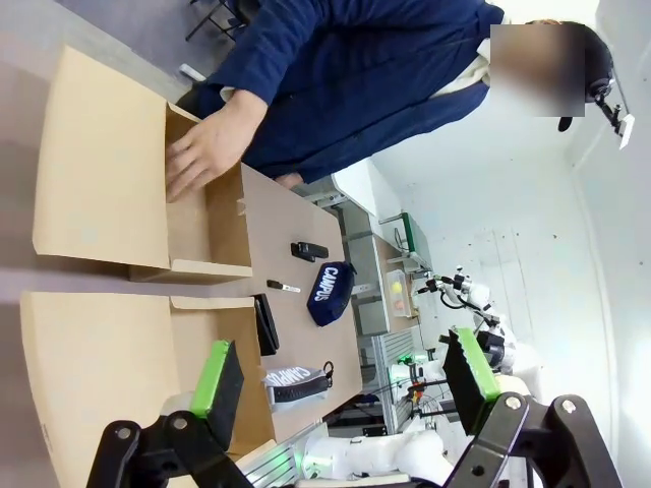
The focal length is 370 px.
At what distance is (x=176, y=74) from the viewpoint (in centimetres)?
168.9

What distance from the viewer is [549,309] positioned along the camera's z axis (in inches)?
118.72

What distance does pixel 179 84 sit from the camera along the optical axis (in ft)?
5.560

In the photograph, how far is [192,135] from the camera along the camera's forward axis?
47.2cm

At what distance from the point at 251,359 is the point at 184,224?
249 millimetres

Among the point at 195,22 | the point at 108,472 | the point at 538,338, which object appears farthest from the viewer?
the point at 538,338

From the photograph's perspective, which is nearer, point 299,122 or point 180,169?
point 180,169

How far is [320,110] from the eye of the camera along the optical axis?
0.737 meters

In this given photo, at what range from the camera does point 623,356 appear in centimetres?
255.0

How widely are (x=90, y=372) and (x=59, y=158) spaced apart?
0.690ft

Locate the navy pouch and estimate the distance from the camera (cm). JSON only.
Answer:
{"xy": [328, 295], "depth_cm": 97.2}

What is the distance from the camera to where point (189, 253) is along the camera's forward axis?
582 mm

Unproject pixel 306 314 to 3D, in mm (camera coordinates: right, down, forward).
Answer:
(-48, 163, 911)

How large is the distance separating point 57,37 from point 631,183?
3737 mm

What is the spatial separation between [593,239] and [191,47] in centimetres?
372.0

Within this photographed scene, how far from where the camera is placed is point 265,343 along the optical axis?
2.289ft

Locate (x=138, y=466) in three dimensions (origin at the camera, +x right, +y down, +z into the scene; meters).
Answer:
(-0.051, 0.060, 0.080)

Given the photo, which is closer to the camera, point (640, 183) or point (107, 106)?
point (107, 106)
